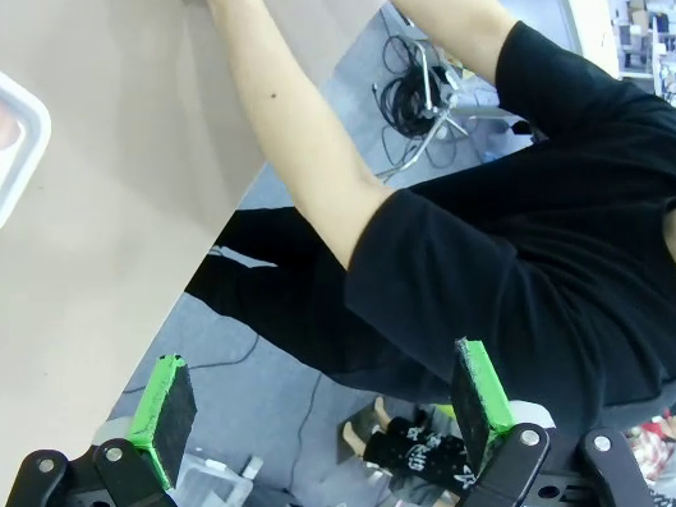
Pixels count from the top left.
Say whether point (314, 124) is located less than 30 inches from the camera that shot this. yes
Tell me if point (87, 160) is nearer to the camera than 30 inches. yes
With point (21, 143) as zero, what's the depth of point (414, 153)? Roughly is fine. around 75 inches
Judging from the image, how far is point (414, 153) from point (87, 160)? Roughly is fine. around 79 inches
